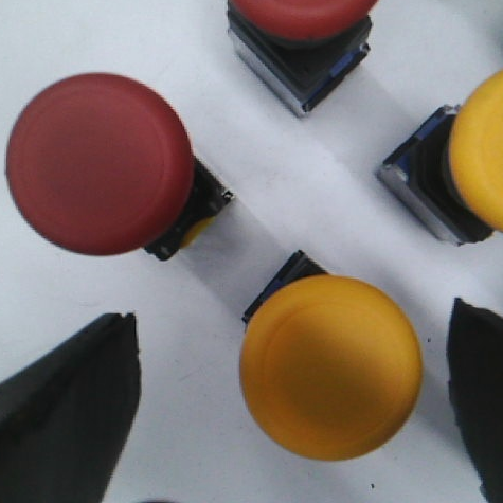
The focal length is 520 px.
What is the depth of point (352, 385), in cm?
10.8
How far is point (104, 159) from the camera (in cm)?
10.7
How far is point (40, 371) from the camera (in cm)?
8.2
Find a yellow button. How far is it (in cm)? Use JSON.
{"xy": [331, 364], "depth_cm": 10.8}
